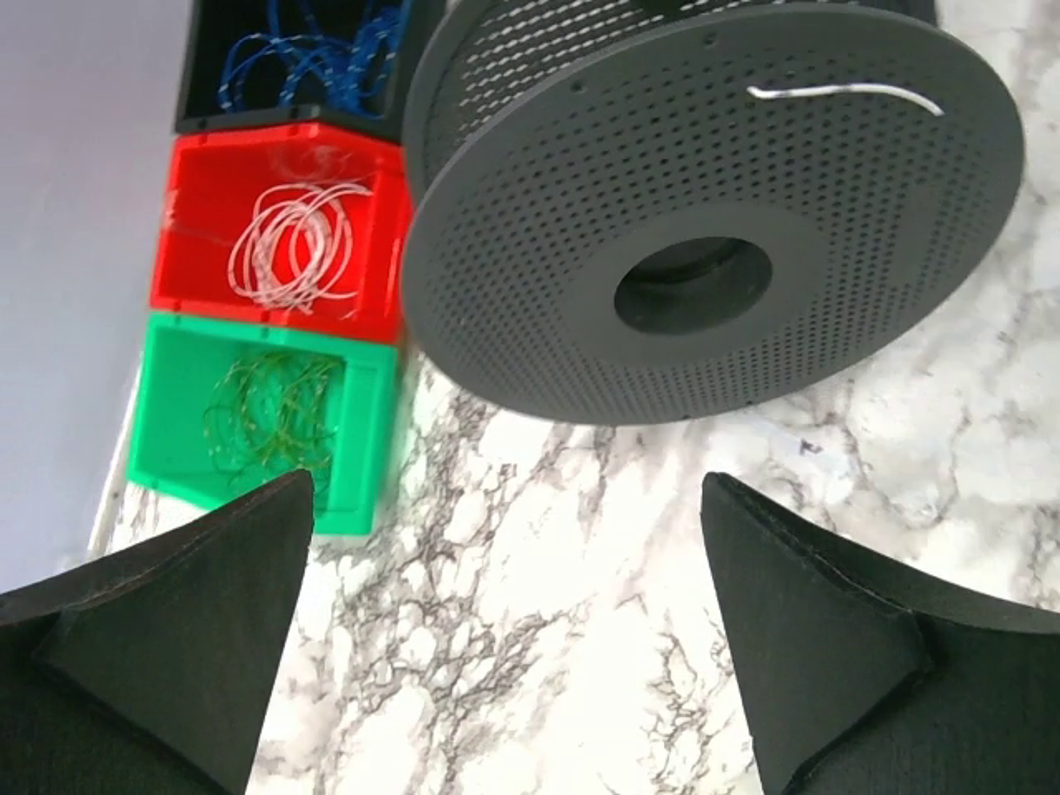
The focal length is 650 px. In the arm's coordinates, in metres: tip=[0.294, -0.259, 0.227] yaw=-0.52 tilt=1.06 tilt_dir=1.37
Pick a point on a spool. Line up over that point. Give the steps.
Spool: at (679, 231)
Spot straight below the gripper: (721, 479)
Error right in the picture ≈ 0.026 m (measured in the arm's xy plane; from this camera angle, the point appears left of the landing spot)
Error up in the picture ≈ 0.074 m
Picture right, in the arm's axes = (cos(yaw), sin(yaw)) = (cos(-0.52), sin(-0.52)) = (0.868, -0.497)
Picture up, in the arm's axes = (-sin(yaw), cos(yaw)) = (0.497, 0.868)
Move = error right × picture right + error up × picture up = 0.026 × (0.868, -0.497) + 0.074 × (0.497, 0.868) = (0.059, 0.051) m
New position = tip + move = (0.294, -0.259) + (0.059, 0.051) = (0.353, -0.208) m
Length of the move = √(0.059² + 0.051²) = 0.078 m
Lined up to begin with (within 0.02 m)? 0.078 ≥ 0.02, so no
